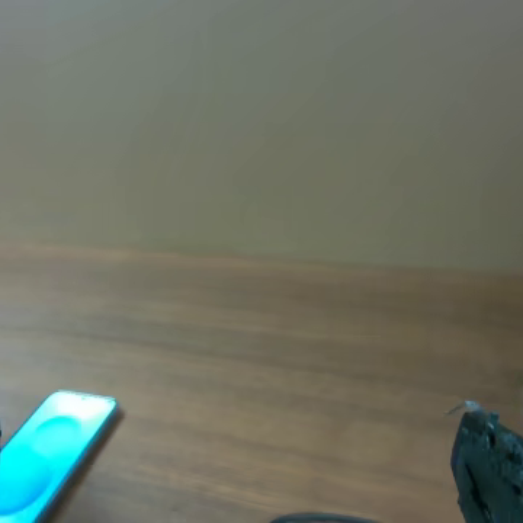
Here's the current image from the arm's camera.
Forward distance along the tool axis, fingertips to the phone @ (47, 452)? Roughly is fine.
193 millimeters
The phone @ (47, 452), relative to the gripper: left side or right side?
left
